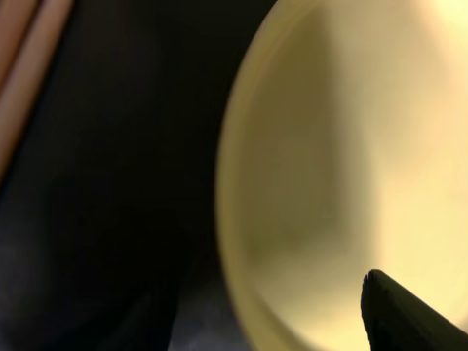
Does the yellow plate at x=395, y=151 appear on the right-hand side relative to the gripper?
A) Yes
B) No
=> A
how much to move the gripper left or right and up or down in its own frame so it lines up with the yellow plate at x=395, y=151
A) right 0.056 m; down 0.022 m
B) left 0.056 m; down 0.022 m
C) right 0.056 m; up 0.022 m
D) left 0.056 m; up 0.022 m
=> C
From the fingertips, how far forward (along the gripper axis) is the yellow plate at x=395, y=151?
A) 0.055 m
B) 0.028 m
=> A
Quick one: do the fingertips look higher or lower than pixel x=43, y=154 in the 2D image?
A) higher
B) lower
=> B
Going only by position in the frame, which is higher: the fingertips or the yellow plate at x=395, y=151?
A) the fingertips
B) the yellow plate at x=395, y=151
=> B
